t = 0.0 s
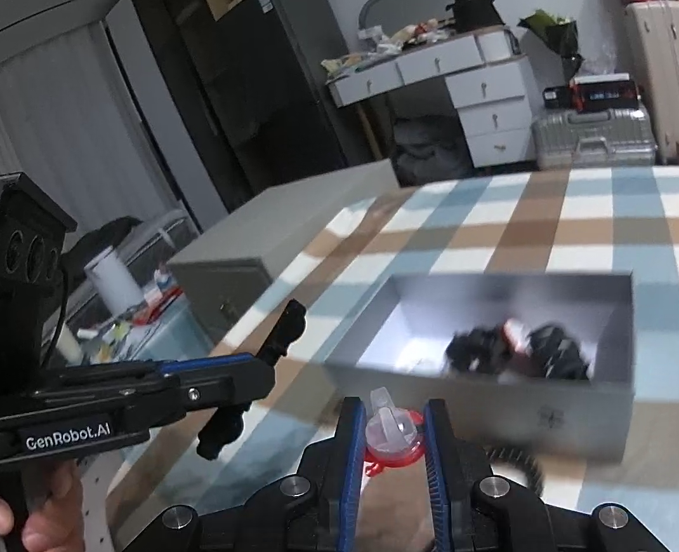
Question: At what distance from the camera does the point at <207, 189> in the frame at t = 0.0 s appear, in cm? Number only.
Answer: 299.0

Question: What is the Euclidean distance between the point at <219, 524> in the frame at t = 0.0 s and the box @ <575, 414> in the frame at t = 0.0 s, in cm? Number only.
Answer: 16.0

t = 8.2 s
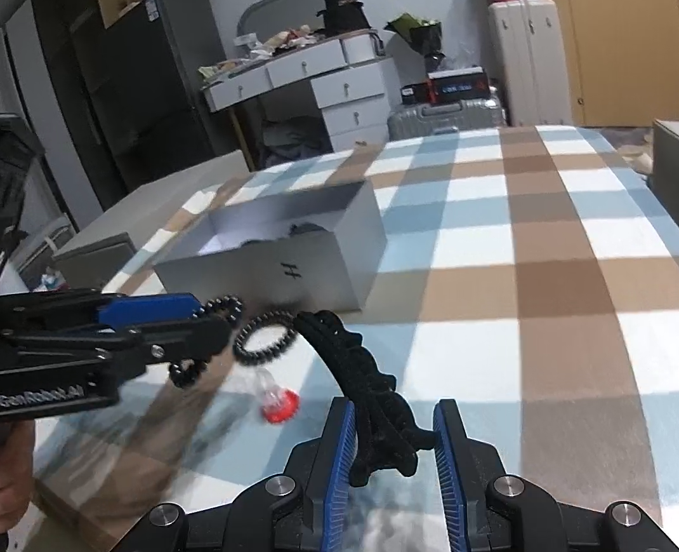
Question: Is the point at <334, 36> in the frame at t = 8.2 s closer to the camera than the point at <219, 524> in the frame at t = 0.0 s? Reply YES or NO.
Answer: NO.

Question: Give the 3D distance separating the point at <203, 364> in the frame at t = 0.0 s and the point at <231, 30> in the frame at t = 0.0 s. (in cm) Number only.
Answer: 238.1

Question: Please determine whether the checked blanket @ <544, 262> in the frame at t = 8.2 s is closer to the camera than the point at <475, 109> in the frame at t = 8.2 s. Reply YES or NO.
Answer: YES.

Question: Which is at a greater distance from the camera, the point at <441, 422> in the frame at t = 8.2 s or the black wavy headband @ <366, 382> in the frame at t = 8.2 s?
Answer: black wavy headband @ <366, 382> in the frame at t = 8.2 s

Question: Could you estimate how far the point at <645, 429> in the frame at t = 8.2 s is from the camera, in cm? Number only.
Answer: 12.7

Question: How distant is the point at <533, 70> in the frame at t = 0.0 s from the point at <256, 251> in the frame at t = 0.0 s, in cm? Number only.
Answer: 180.1

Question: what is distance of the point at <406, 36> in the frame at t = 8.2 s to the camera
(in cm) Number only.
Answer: 167.8

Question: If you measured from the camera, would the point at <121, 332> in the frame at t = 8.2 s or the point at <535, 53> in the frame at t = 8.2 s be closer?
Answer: point at <121, 332> in the frame at t = 8.2 s

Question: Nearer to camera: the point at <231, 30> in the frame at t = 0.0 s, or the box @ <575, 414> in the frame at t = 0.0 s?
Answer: box @ <575, 414> in the frame at t = 0.0 s

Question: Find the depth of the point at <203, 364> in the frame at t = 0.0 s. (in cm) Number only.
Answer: 16.8

